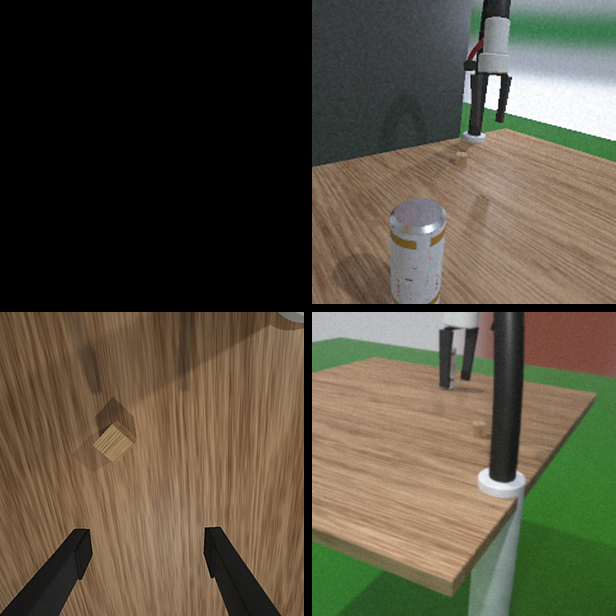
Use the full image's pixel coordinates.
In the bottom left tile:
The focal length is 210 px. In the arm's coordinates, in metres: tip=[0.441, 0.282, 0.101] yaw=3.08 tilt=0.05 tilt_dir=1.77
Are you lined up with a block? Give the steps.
Block: at (115, 442)
Where the gripper would land: (151, 473)
Offset right in the picture ≈ -0.036 m
Offset up in the picture ≈ 0.050 m
Picture right, in the arm's axes = (cos(yaw), sin(yaw)) = (cos(3.08), sin(3.08)) = (-0.998, 0.062)
Picture up, in the arm's axes = (-sin(yaw), cos(yaw)) = (-0.062, -0.998)
Move = offset right × picture right + offset up × picture up = -0.036 × (-0.998, 0.062) + 0.050 × (-0.062, -0.998) = (0.033, -0.052) m
New position = tip + move = (0.441, 0.282) + (0.033, -0.052) = (0.474, 0.230) m
Length of the move = √(0.033² + (-0.052)²) = 0.062 m
Lined up (within 0.02 m)? 0.062 ≥ 0.02, so no
